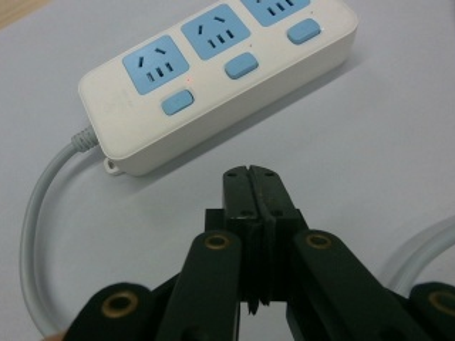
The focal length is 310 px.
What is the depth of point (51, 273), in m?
0.181
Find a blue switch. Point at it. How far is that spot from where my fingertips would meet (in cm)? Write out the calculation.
Where the fingertips would meet: pixel (251, 188), depth ≈ 11.2 cm
Blue switch: pixel (306, 30), depth ≈ 17.6 cm
Forward = object depth - fingertip depth = 17.6 - 11.2 = 6.4 cm
Right of the fingertips ≈ 3.8 cm
Down from the fingertips ≈ -8.7 cm
Distance = sqrt(forward^2 + right^2 + down^2) = sqrt(6.4^2 + 3.8^2 + (-8.7)^2) = 11.4 cm
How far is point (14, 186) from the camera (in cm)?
20.7
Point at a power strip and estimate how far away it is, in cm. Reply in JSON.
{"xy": [175, 88], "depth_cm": 17.8}
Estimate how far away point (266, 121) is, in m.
0.195
